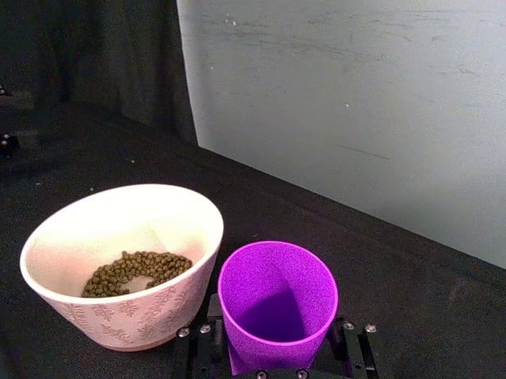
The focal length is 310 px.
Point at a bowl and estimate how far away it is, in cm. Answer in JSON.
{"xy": [141, 217], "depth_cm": 28.1}
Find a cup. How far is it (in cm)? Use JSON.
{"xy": [278, 295], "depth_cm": 16.7}
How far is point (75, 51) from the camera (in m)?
0.767
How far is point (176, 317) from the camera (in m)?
0.209
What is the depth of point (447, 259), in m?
0.311
